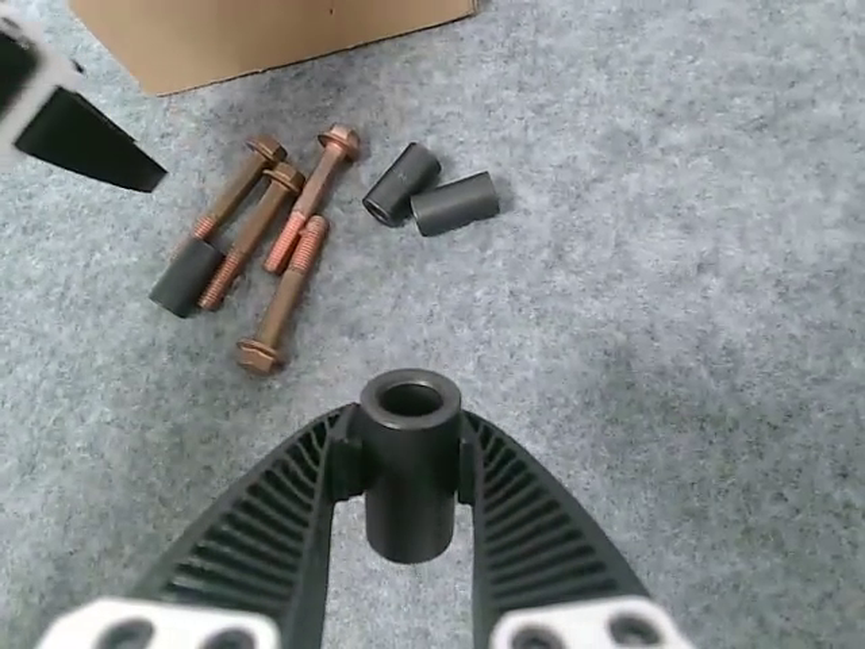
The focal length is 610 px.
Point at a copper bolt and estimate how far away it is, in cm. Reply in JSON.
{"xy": [260, 357], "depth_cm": 24.1}
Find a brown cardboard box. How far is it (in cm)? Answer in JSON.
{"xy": [176, 46], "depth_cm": 30.7}
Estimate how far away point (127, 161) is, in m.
0.22
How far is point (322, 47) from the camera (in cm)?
31.2
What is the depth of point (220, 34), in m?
0.30
